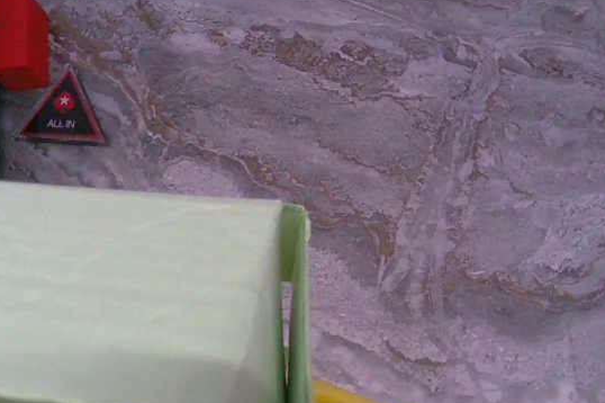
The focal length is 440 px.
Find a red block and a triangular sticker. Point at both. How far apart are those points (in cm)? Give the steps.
Red block: pixel (17, 21), depth ≈ 30.0 cm
Triangular sticker: pixel (64, 117), depth ≈ 31.1 cm
Difference across the image ≈ 7.0 cm
Depth difference = 31.1 − 30.0 = 1.1 cm
Total distance = √(difference across the image² + depth difference²) = √(7.0² + 1.1²) = 7.1 cm
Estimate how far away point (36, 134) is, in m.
0.309
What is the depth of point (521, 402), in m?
0.277
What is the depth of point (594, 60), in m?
0.315
